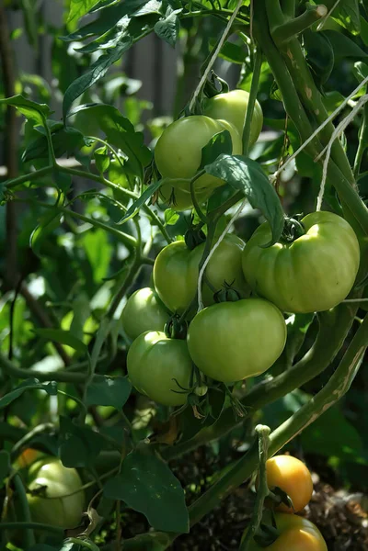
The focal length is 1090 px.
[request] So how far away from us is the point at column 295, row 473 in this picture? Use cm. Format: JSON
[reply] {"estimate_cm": 100.7}
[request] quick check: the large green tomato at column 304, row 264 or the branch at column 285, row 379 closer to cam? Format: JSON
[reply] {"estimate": "large green tomato"}
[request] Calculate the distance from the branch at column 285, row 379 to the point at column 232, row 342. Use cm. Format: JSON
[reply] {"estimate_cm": 19.4}
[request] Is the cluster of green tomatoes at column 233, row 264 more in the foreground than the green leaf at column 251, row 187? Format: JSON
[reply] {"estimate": false}
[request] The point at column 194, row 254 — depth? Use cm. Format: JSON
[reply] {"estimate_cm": 85.0}
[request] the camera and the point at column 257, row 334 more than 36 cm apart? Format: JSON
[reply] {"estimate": true}
